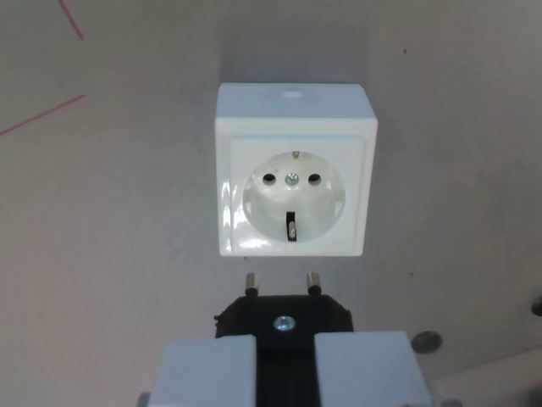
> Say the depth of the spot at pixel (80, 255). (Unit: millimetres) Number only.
269
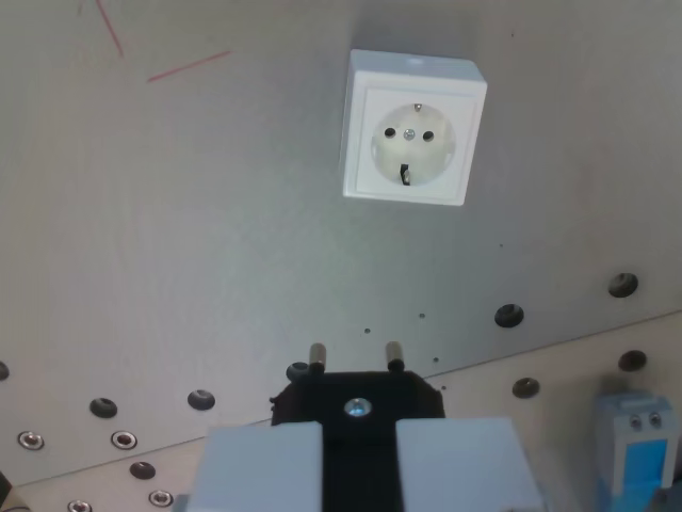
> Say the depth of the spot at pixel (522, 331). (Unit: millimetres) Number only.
417
